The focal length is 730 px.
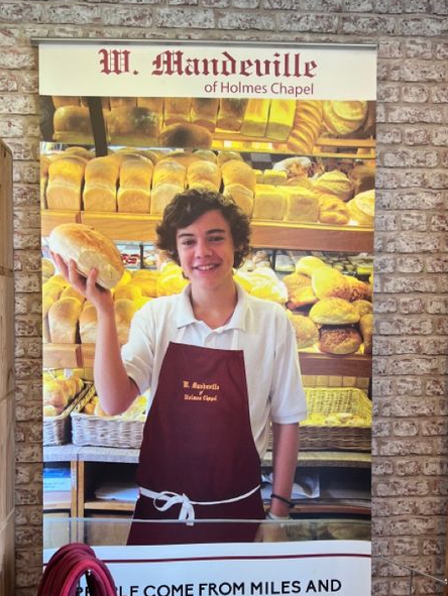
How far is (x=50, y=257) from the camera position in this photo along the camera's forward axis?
92.9 inches

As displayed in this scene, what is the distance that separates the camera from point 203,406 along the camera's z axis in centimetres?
243

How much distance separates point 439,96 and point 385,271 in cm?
63

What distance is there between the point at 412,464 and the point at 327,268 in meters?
0.78

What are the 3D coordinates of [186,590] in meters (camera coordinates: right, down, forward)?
(-0.13, 0.99, 2.40)

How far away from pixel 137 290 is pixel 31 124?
653mm

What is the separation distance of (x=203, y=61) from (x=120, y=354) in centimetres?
100

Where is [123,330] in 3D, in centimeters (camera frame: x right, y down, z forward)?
(-33, 11, 240)

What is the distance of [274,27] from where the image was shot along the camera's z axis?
2.51 m

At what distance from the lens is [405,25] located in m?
2.55

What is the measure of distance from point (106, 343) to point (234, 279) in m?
0.48

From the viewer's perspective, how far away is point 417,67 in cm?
256

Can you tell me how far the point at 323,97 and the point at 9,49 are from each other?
1.04 meters

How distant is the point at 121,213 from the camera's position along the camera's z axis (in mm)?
2394

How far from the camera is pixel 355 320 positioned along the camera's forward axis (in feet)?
8.11

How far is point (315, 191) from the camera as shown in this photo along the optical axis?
96.7 inches

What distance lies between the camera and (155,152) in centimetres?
241

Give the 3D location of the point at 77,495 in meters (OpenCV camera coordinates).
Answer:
(-0.49, 0.66, 2.37)
